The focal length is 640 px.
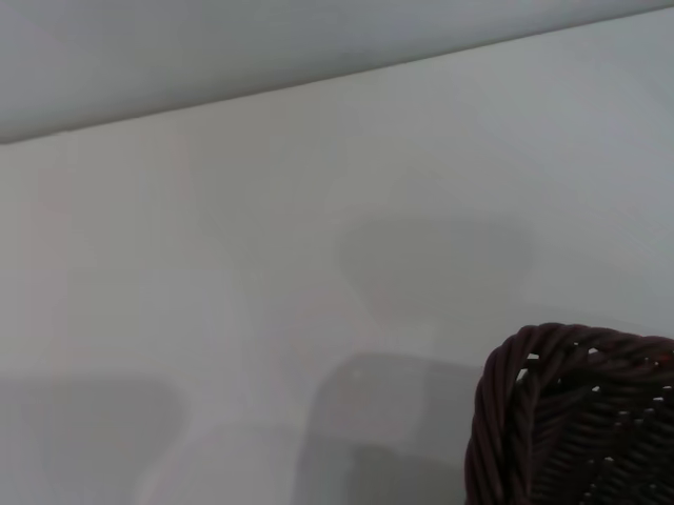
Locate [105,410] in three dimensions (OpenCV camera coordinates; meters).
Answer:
(-0.085, 0.060, 0.247)

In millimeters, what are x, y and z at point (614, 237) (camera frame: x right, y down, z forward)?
(141, -9, 320)

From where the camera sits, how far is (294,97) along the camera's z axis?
342 mm

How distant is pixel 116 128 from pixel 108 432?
143mm

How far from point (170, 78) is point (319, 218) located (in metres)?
0.099

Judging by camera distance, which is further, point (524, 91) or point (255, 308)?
point (524, 91)

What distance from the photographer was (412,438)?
0.837 ft

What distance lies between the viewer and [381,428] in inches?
10.04

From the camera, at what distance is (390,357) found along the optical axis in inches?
10.69

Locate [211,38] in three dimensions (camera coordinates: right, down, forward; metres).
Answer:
(-0.056, -0.102, 0.302)

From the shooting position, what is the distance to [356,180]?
32.5 centimetres

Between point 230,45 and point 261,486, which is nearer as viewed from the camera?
point 261,486

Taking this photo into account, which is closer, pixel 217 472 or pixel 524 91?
pixel 217 472

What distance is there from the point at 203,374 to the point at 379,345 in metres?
0.074

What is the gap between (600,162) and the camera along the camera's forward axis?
1.134 feet

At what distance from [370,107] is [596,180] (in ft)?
0.411

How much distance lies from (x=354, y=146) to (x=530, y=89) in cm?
11.4

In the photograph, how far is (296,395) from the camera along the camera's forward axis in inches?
10.14

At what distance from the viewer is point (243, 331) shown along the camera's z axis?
0.888 ft

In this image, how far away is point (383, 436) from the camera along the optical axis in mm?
254
